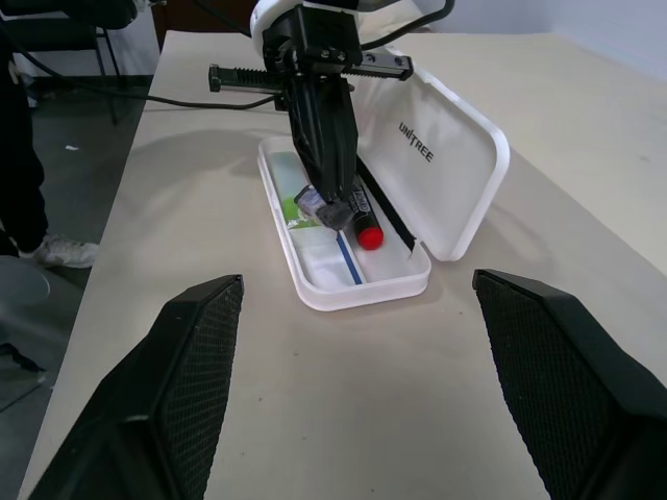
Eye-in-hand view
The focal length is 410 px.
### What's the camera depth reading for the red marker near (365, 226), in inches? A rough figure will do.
11 inches

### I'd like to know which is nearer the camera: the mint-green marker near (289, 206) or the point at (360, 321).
the point at (360, 321)

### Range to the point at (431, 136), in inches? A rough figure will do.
10 inches

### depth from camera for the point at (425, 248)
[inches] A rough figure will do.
11 inches

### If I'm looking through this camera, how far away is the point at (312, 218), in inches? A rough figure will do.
11 inches

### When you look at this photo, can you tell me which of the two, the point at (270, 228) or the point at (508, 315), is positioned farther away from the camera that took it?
the point at (270, 228)

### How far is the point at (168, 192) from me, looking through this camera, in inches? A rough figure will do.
13 inches

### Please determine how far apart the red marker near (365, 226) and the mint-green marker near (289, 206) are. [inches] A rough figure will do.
2 inches

